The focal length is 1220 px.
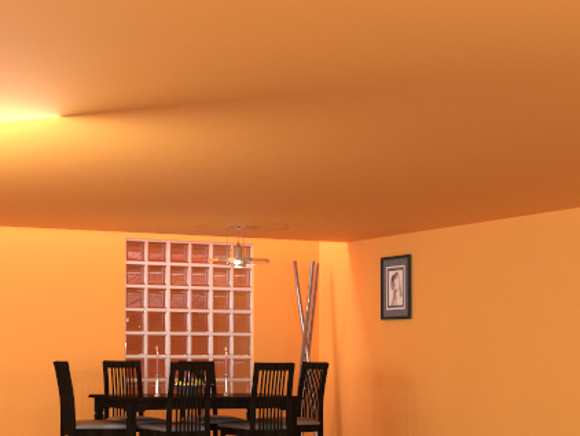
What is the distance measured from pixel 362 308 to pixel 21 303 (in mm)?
2557

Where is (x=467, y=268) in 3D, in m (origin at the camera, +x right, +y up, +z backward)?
(1.16, -0.34, -8.22)

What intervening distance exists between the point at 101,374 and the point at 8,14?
607 centimetres

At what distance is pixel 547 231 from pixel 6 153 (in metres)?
3.66

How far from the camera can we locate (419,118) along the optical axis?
458 centimetres

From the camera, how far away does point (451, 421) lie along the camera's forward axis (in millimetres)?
8265

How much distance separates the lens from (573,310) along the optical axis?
7335 millimetres

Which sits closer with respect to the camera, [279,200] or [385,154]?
[385,154]

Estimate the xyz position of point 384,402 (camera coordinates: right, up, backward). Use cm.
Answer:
(68, -134, -896)

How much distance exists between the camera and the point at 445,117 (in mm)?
4557

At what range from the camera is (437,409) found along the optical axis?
8.40 metres

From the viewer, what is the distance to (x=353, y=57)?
3.62m

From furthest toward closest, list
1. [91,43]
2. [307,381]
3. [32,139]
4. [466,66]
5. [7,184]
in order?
[307,381] → [7,184] → [32,139] → [466,66] → [91,43]

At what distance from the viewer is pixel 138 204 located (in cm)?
702

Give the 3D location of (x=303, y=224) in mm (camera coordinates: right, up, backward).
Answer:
(82, -48, -8210)

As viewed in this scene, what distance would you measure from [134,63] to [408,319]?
5412mm

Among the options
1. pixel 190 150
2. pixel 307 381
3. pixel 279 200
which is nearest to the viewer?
pixel 190 150

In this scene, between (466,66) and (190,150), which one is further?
(190,150)

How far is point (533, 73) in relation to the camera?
12.7 ft

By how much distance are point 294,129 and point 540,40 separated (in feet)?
4.73

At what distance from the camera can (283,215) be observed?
25.1 ft

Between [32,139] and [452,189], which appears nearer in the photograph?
[32,139]

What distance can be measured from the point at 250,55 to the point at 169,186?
278 cm
